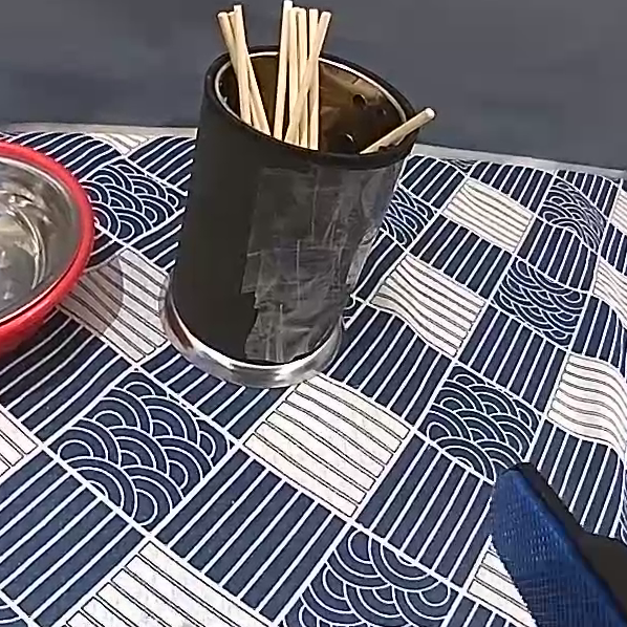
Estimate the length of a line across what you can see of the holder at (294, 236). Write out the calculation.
Real size ~ 9.4 cm
Edges: (187, 202), (372, 236)
Size in pixels = sqrt((372 - 187)**2 + (236 - 202)**2) = 188 px
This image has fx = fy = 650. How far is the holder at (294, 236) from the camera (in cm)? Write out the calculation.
Depth = focal length * real size / size in pixels = 650 * 9.4 / 188 = 32.5 cm
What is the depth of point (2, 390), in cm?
34.6
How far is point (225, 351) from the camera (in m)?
0.370
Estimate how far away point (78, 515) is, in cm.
30.4
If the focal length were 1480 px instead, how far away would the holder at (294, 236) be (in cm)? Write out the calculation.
Depth = focal length * real size / size in pixels = 1480 * 9.4 / 188 = 74.0 cm
